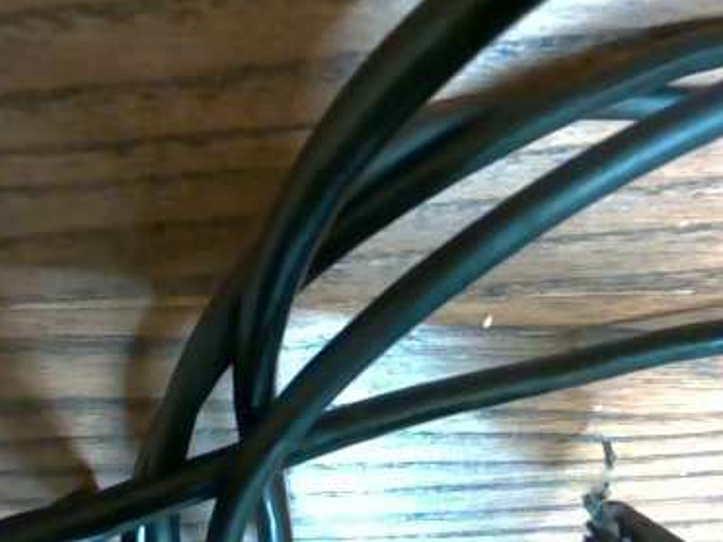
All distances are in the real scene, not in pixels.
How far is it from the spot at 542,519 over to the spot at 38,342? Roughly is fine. 0.09 m
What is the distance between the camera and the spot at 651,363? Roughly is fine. 0.09 m
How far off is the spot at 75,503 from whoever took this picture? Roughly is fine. 0.08 m
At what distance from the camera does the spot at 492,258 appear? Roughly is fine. 0.08 m
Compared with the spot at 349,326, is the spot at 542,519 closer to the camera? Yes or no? no
